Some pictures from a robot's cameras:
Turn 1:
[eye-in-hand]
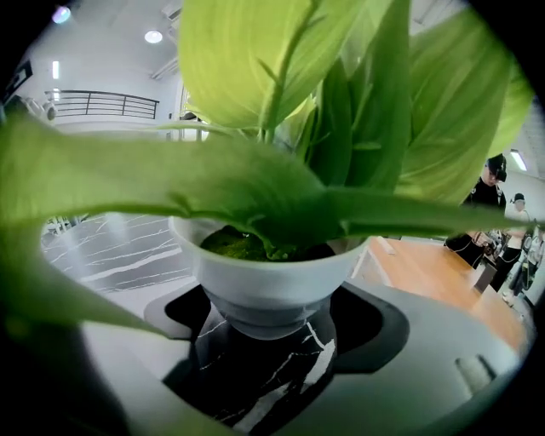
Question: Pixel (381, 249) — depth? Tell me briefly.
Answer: I'd estimate 64.3 centimetres.

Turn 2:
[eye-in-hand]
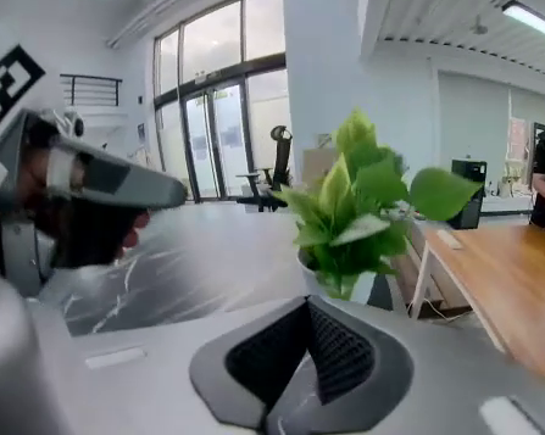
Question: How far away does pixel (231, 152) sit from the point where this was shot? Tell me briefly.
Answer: Roughly 366.9 centimetres.

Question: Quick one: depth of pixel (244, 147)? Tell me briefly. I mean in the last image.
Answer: 352.4 centimetres, roughly.

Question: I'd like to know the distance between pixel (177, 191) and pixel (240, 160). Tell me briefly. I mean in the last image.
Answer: Best guess: 372.6 centimetres.

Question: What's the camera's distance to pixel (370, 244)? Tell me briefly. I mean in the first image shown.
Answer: About 72.9 centimetres from the camera.

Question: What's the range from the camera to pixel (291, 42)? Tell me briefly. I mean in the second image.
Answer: The camera is 226.6 centimetres from pixel (291, 42).

